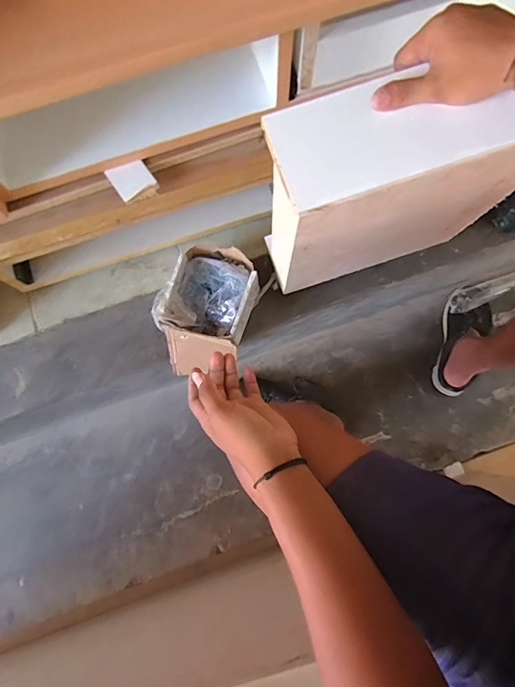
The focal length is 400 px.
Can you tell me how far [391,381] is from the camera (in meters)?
0.94

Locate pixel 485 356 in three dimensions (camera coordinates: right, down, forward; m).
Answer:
(0.437, 0.026, 0.758)

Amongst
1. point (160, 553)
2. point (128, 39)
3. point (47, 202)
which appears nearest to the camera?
point (128, 39)

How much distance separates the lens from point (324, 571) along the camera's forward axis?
32.0 centimetres

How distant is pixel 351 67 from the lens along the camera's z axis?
53.5 centimetres

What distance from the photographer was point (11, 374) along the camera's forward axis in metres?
0.74

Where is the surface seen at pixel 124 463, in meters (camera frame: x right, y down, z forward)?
(-0.315, 0.284, 0.937)

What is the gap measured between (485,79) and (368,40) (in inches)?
9.04

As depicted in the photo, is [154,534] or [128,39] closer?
[128,39]

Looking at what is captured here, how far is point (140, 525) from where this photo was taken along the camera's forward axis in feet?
2.92

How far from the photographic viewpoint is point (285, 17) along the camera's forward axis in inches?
15.90

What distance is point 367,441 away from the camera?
895 mm

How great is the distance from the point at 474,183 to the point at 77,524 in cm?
99.5

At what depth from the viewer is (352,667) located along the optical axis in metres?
0.28

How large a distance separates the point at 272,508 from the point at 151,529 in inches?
25.49

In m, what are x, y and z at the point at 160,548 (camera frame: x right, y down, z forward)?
(-0.212, 0.449, 0.868)

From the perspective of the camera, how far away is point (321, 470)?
0.41m

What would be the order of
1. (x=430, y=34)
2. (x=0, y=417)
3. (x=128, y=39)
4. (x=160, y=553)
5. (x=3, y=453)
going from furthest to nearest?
(x=3, y=453)
(x=160, y=553)
(x=0, y=417)
(x=128, y=39)
(x=430, y=34)

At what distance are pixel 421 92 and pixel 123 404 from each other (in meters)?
0.83

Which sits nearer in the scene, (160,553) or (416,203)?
(416,203)

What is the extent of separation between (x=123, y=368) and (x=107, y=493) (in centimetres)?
37.1

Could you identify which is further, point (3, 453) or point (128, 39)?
point (3, 453)

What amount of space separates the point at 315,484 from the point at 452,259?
571 mm
